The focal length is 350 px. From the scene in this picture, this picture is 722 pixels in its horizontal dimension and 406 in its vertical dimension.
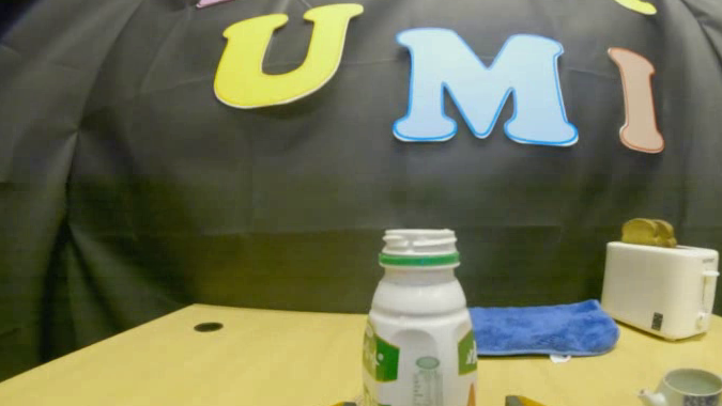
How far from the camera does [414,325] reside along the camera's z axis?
142mm

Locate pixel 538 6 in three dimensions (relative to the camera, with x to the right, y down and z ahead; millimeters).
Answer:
(384, -573, 624)

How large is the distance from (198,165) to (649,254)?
3.002ft

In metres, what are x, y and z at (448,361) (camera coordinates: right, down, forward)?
(0.039, 0.083, 0.138)

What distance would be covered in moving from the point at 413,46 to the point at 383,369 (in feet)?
2.319

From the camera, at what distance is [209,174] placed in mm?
720

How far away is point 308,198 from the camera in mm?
667

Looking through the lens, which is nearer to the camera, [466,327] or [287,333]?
[466,327]

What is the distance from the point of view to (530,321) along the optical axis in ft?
1.461

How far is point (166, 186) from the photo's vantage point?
0.742m

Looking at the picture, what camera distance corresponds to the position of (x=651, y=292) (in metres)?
0.377

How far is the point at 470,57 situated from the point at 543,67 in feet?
0.522

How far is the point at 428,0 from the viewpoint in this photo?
67.2 cm

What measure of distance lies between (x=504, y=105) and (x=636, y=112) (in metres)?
0.328

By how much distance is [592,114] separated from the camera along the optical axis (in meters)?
0.579

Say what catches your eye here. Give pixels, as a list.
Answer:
- uncapped water bottle [420,374]

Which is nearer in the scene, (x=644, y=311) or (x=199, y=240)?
(x=644, y=311)

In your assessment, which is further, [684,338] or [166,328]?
[166,328]
